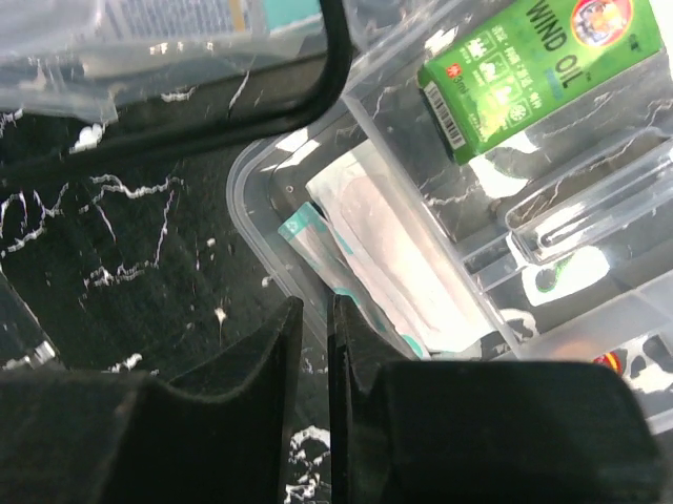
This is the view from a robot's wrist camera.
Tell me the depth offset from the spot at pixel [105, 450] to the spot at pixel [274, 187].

0.138 m.

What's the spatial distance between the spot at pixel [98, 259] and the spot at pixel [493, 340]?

0.181 m.

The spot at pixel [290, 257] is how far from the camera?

0.174 m.

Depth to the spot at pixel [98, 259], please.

0.195 m.

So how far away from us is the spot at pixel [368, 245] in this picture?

0.158 m.

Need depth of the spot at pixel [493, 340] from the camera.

0.164 m.

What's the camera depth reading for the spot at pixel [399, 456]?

0.032 m.

